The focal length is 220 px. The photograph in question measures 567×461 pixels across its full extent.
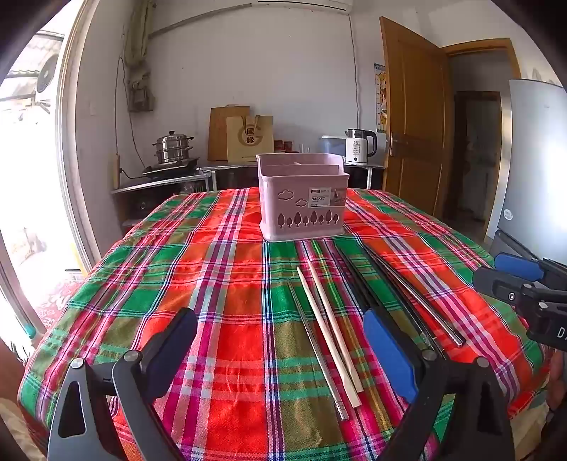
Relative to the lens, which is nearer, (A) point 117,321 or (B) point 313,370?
(B) point 313,370

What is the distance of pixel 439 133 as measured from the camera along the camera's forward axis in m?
1.246

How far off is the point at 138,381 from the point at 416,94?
6.121 ft

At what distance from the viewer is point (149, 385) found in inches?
2.05

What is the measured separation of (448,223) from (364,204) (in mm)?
2750

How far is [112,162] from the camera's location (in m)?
1.047

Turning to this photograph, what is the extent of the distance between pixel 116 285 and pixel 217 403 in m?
0.234

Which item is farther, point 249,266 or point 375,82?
point 375,82

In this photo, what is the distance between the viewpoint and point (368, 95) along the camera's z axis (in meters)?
1.423

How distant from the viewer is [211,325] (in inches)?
7.95

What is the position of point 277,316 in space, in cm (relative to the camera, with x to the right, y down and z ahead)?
(-0.4, 7.0, 21.8)

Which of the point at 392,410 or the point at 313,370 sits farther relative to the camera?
the point at 313,370

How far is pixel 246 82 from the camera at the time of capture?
1.320 metres

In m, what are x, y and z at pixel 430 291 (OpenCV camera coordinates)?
(0.197, 0.057, 0.235)

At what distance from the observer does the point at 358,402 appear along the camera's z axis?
0.416ft

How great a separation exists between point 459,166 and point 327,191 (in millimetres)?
3331

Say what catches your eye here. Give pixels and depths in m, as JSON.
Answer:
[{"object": "plaid desk", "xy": [219, 269], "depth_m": 0.290}, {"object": "pink basket", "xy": [301, 202], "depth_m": 0.345}]

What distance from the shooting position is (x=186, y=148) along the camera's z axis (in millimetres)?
1276
